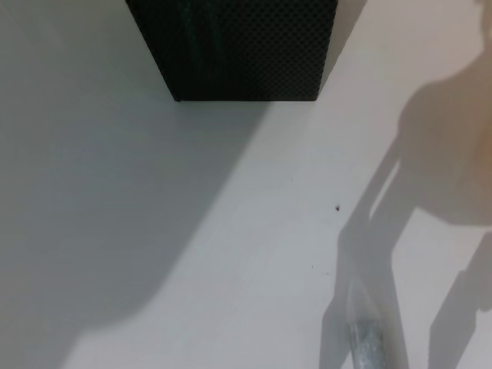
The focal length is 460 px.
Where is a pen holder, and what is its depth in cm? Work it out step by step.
Position in the image: (230, 46)
Edges: (150, 50), (327, 50)
Apparent span = 327 − 150 = 177 px
Actual span ≈ 7.0 cm
Distance from the camera = focal length × actual span ÷ apparent span = 460 × 7.0 ÷ 177 = 18.2 cm
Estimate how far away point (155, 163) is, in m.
0.225
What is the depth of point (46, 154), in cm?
22.9
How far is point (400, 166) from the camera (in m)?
0.219
